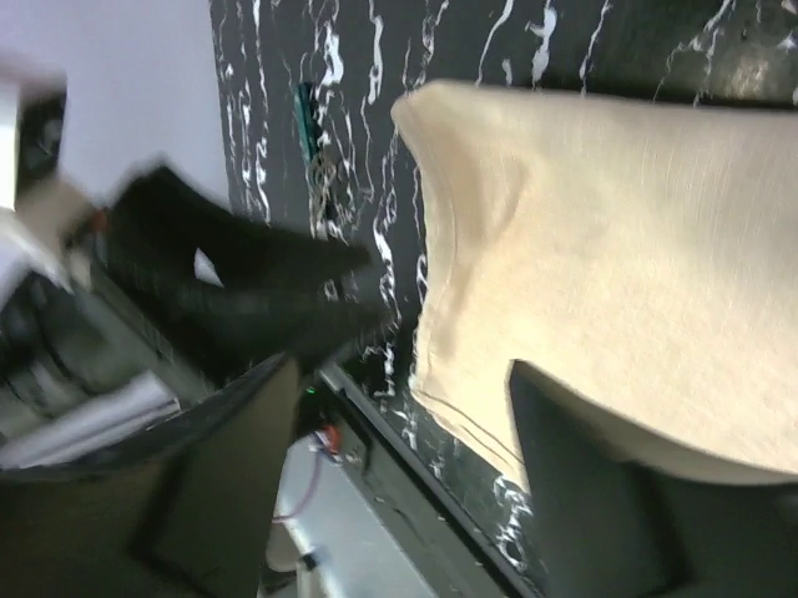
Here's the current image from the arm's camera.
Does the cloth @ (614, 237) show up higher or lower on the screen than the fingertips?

higher

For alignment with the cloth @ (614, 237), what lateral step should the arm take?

right 9.8 cm

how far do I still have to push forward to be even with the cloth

approximately 8.5 cm

